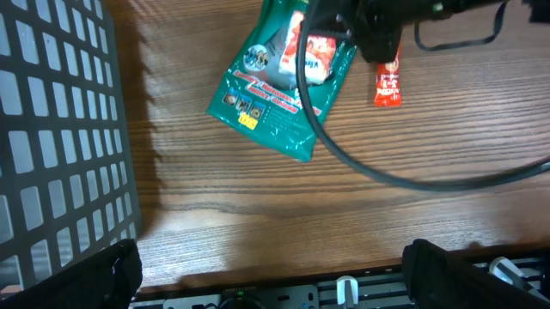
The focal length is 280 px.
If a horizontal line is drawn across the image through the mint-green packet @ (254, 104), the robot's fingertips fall below it.
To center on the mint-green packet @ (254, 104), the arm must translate left.
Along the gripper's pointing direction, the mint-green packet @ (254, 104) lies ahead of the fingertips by 254 millimetres.
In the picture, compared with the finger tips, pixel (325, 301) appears lower.
